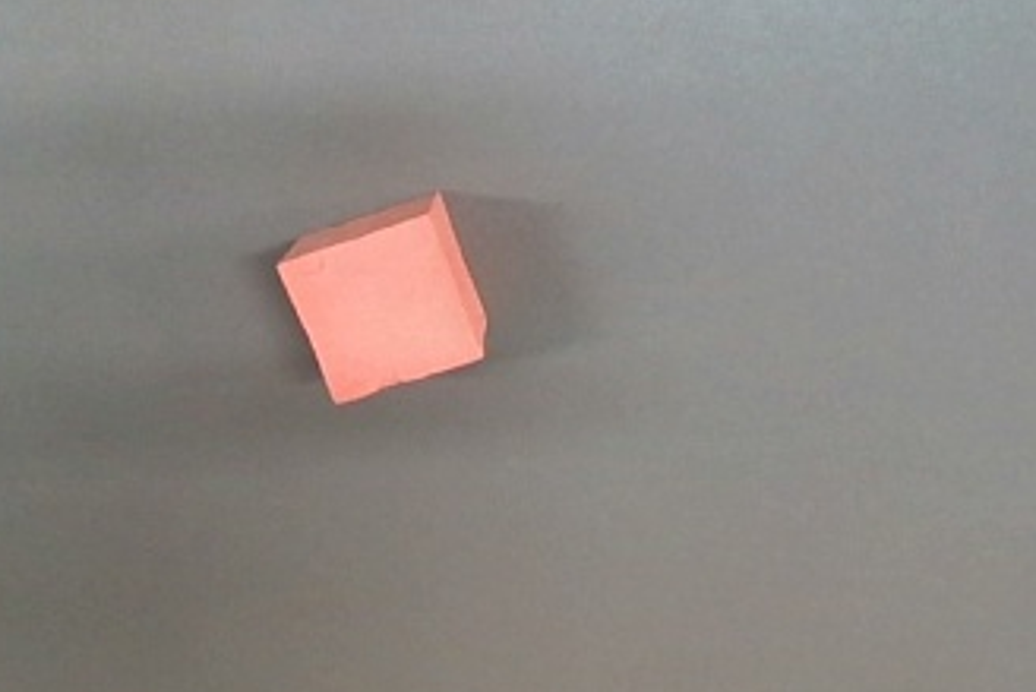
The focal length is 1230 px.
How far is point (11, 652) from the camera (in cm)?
57.5
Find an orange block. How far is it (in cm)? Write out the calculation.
Pixel: (390, 298)
Opposite edges: (305, 328), (470, 274)
Apparent span = sqrt((470 - 305)^2 + (328 - 274)^2) = 174 px
True span: about 6.7 cm
Depth = focal length * true span / apparent span = 1230 * 6.7 / 174 = 47.4 cm
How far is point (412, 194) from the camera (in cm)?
50.8
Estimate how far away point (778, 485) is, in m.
0.554
